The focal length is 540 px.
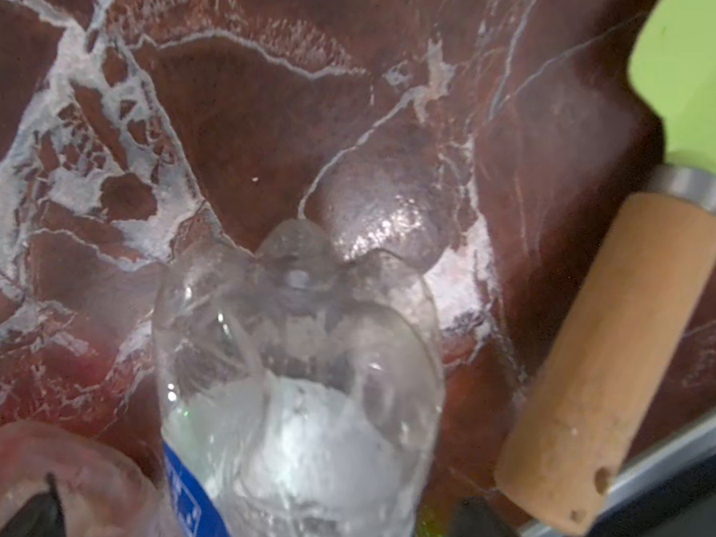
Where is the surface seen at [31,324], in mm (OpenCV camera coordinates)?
(-88, 15, 134)

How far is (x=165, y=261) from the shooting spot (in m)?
0.138

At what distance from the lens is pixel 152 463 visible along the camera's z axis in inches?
6.16

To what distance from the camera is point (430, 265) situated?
0.517 feet

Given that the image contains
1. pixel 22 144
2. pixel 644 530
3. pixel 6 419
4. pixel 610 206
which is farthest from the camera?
pixel 644 530

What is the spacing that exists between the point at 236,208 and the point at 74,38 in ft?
0.183

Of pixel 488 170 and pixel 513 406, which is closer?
pixel 488 170

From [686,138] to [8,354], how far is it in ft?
0.609

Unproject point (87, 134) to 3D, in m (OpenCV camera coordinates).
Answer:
(-0.067, -0.031, 0.123)

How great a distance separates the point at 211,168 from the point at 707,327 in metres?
0.153

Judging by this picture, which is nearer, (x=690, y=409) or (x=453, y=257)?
(x=453, y=257)

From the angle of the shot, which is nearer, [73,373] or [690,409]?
[73,373]

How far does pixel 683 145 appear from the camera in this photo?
155mm

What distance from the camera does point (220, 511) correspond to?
0.345 ft

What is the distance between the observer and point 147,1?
0.117 meters

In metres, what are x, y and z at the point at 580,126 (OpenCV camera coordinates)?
(0.057, -0.036, 0.155)

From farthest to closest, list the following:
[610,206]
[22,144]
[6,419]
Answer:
[610,206] > [6,419] > [22,144]

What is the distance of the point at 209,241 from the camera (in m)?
0.139

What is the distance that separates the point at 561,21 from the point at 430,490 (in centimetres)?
13.2

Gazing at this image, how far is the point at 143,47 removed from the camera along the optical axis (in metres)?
0.120

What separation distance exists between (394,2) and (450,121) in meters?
0.032

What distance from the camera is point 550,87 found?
0.491 feet

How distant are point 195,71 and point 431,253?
0.078 metres
